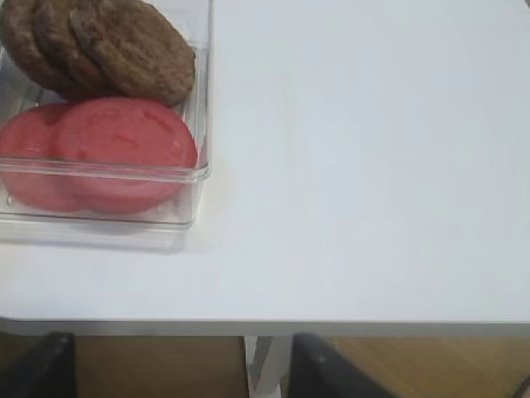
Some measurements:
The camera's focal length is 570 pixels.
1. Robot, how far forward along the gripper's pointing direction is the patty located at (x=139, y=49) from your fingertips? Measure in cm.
29.1cm
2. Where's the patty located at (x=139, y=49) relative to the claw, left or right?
left
